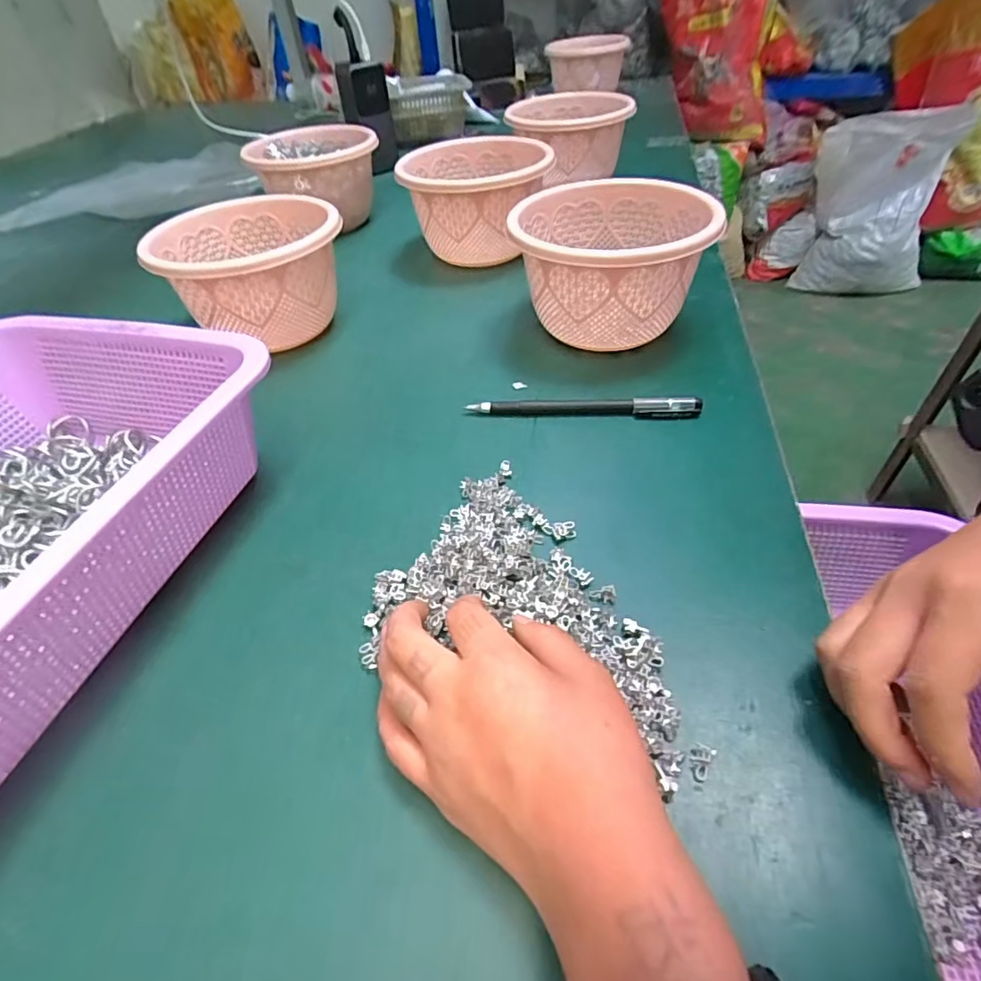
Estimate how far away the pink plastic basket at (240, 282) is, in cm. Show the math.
Edges: (139, 264), (336, 264)
Actual span ≈ 16.4 cm
Span in pixels = 336 − 139 = 197 px
Focal length ≈ 550 px
Distance from the camera = focal length × actual span / span in pixels = 550 × 16.4 / 197 = 45.8 cm
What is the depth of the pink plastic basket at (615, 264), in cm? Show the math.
Edges: (506, 227), (726, 227)
Actual span ≈ 16.8 cm
Span in pixels = 726 − 506 = 220 px
Distance from the camera = focal length × actual span / span in pixels = 550 × 16.8 / 220 = 42.0 cm
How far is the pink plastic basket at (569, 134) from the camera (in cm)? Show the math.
Edges: (504, 113), (635, 113)
Actual span ≈ 16.0 cm
Span in pixels = 635 − 504 = 131 px
Distance from the camera = focal length × actual span / span in pixels = 550 × 16.0 / 131 = 67.2 cm
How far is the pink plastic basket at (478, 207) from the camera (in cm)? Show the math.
Edges: (394, 170), (551, 170)
Actual span ≈ 15.7 cm
Span in pixels = 551 − 394 = 157 px
Distance from the camera = focal length × actual span / span in pixels = 550 × 15.7 / 157 = 55.0 cm
